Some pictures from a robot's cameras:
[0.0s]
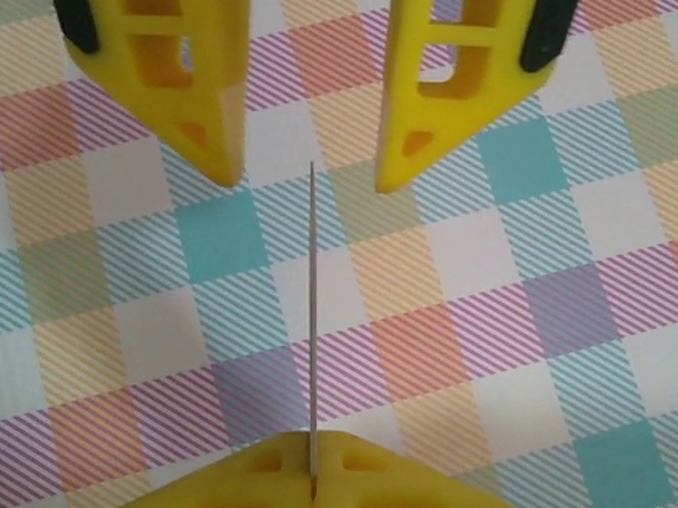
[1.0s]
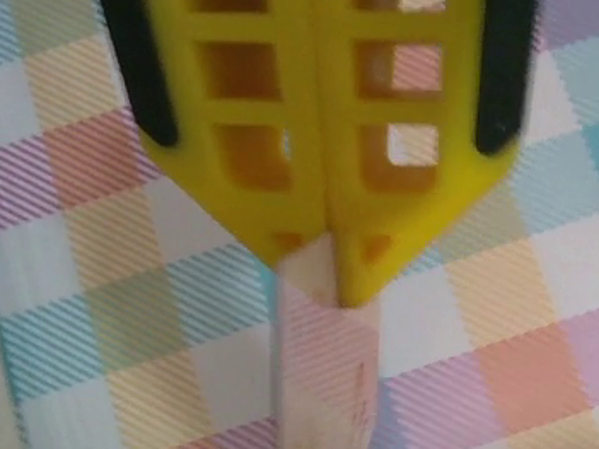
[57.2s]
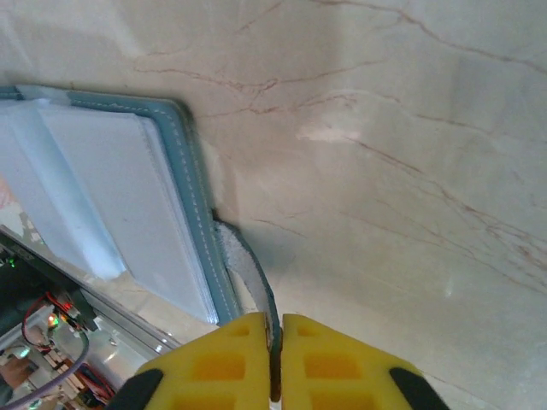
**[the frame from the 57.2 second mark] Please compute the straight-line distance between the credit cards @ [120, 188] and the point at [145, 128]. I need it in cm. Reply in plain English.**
Somewhere around 3.8 centimetres.

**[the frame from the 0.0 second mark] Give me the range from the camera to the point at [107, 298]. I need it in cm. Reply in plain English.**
I'd say 64.1 centimetres.

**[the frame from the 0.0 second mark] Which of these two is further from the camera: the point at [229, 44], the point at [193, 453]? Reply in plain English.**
Probably the point at [193, 453].

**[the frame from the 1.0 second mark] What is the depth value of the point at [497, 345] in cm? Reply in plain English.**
62.7 centimetres or so.

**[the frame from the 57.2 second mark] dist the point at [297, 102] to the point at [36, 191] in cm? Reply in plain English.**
Approximately 14.6 centimetres.

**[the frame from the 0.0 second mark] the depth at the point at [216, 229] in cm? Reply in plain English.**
It's 66.6 centimetres away.

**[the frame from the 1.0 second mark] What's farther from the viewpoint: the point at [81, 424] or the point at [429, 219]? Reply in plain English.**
The point at [81, 424].

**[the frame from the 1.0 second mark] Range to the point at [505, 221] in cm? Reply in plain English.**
Somewhere near 65.1 centimetres.

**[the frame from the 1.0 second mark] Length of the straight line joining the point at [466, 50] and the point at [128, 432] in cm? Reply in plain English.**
My estimate is 64.2 centimetres.

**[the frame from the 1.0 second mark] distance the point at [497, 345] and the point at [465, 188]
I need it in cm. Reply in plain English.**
My estimate is 58.0 centimetres.

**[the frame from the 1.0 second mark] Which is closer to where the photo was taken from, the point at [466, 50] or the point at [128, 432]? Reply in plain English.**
The closer one is the point at [466, 50].

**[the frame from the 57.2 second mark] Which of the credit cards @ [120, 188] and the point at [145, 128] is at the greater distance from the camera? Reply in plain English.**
The credit cards @ [120, 188] lies farther out.

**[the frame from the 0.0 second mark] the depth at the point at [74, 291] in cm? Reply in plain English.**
Depth: 63.8 centimetres.

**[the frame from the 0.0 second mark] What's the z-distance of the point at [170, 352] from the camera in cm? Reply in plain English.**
It's 64.1 centimetres away.

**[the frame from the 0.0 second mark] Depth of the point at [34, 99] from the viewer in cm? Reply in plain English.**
It's 66.3 centimetres away.

